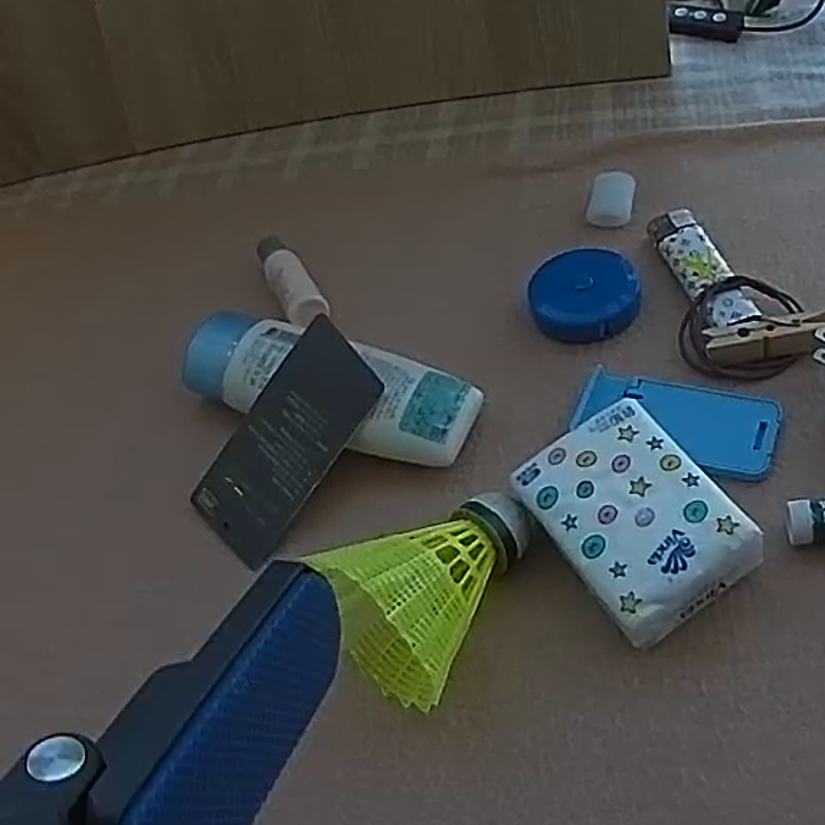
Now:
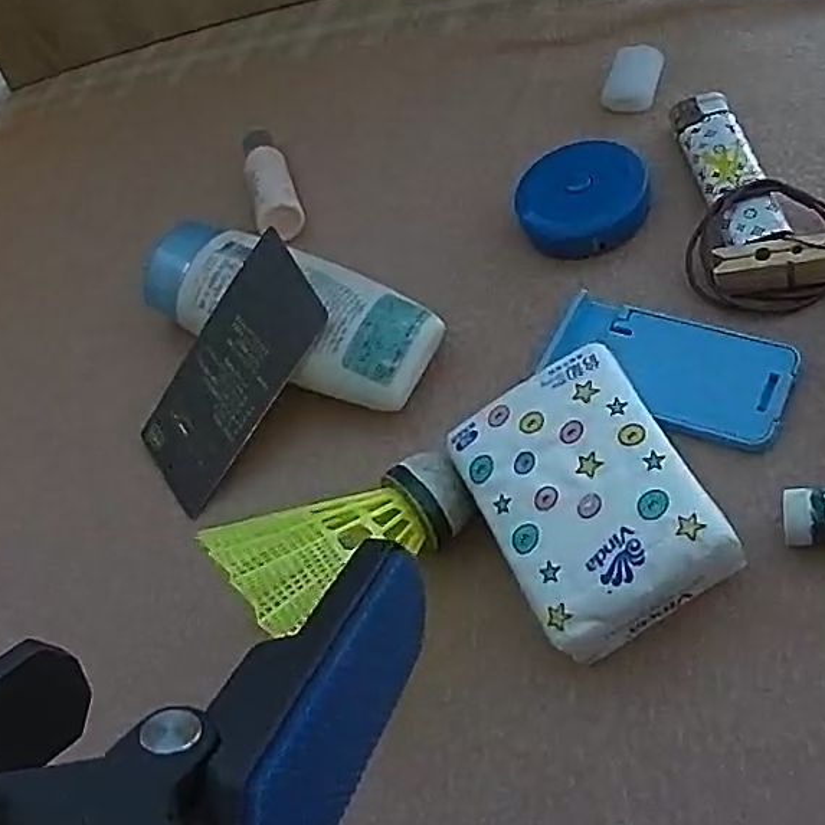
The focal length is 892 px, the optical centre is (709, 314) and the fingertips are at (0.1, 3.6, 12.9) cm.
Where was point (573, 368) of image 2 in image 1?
[614, 416]
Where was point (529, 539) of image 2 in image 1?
[596, 546]
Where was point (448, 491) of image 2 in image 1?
[516, 519]
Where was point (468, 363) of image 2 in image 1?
[502, 428]
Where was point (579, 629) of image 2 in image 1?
[646, 612]
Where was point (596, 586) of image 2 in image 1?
[658, 576]
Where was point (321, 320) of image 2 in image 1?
[378, 391]
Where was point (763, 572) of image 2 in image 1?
[775, 568]
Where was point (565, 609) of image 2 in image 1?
[635, 596]
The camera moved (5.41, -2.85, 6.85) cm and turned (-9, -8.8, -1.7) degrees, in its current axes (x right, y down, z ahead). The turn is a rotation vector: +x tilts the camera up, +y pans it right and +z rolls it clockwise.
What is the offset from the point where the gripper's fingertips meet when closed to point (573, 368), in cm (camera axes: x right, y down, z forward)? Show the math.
Match in image 1: (614, 416)
Lens distortion: small
Without the rotation = (614, 416) rotated by (9, 8.8, 1.7) degrees = (751, 274)
Shift in x = 751 - 573 = 178 px
Pixels from centre = 751 - 709 = 42 px
Depth = (focal length · move right - pixels from centre · move ahead) / shift = (892 · 5.41 - 42 · 6.85) / 178 = (4825.72 - 287.7) / 178 = 4538.02 / 178 = 25.5 cm
Right of the camera = (x - centre x) · depth / focal length = (573 - 709) · 25.5 / 892 = -3.9 cm
Down from the camera = (y - centre y) · depth / focal length = (368 - 314) · 25.5 / 892 = 1.5 cm
Offset = (right, down, depth) - fingertips = (-3.9, 1.5, 25.5) - (0.1, 3.6, 12.9) = (-4.0, -2.1, 12.6) cm
If I closed now, would that point be between the fingertips? no
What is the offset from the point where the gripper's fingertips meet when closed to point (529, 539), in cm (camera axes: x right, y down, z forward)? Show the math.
Match in image 1: (596, 546)
Lens distortion: small
Without the rotation = (596, 546) rotated by (9, 8.8, 1.7) degrees = (731, 398)
Shift in x = 731 - 529 = 202 px
Pixels from centre = 731 - 709 = 22 px
Depth = (focal length · move right - pixels from centre · move ahead) / shift = (892 · 5.41 - 22 · 6.85) / 202 = (4825.72 - 150.7) / 202 = 4675.02 / 202 = 23.1 cm
Right of the camera ≈ -4.9 cm
Down from the camera ≈ 6.1 cm
Offset = (right, down, depth) - fingertips = (-4.9, 6.1, 23.1) - (0.1, 3.6, 12.9) = (-5.0, 2.5, 10.2) cm
If I closed now, would that point be between the fingertips? no
